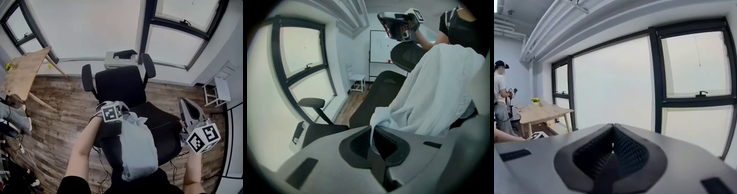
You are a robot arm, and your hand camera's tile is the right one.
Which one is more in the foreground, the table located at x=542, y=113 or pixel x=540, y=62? The nearer one is the table located at x=542, y=113.
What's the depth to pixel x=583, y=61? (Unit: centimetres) The depth is 158.8 cm.
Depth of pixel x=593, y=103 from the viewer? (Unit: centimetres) That's 159.9 cm.
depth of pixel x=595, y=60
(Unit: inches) Looks like 56.8 in.
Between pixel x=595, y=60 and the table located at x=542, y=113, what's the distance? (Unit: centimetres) About 119.0 cm, straight-line.
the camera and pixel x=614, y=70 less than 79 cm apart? no
